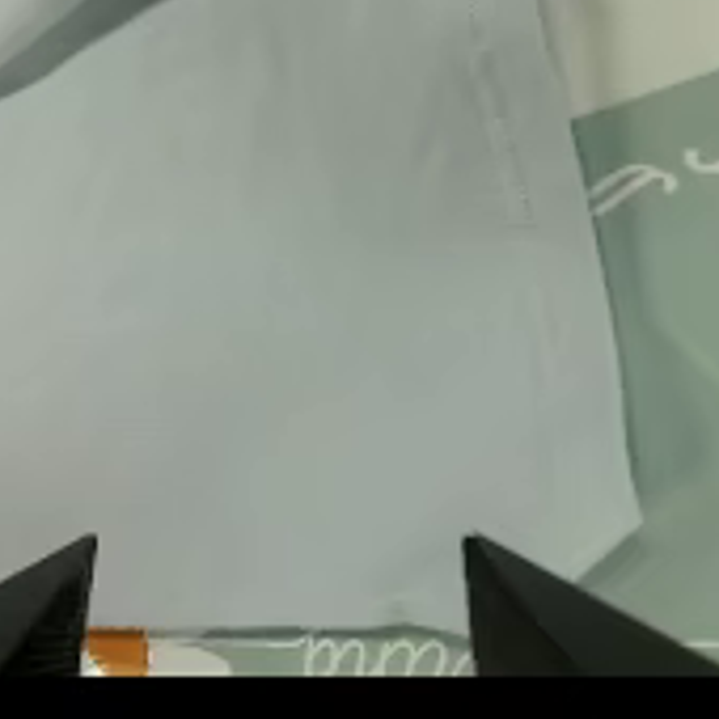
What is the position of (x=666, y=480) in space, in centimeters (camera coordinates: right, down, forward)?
(7.5, 3.0, 24.8)

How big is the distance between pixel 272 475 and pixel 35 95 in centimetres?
16.0

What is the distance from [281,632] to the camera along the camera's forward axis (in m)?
0.336

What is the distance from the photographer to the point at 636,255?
9.43 inches

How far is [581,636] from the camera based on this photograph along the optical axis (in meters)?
0.148

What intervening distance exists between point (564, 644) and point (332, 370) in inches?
6.25

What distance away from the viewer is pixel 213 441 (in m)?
0.332

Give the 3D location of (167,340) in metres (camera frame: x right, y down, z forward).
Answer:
(-0.067, -0.007, 0.333)

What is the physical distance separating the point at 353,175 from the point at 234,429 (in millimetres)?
98

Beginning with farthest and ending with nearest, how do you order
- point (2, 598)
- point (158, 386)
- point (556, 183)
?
point (158, 386), point (556, 183), point (2, 598)

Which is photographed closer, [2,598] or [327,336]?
[2,598]

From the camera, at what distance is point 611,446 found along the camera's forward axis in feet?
0.833

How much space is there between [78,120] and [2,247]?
0.223ft

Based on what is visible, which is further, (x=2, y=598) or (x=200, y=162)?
(x=200, y=162)

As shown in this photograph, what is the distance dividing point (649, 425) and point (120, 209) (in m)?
0.188

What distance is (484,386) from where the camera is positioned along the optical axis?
10.64 inches

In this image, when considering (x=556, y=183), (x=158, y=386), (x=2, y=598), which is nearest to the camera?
(x=2, y=598)

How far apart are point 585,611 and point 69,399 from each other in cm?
25.8

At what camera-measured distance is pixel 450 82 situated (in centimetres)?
25.5

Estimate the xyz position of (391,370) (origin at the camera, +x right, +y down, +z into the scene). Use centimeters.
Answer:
(0.9, 0.3, 28.6)

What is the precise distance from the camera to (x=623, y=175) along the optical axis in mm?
237

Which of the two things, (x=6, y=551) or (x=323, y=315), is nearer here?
(x=323, y=315)

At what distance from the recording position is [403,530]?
297mm
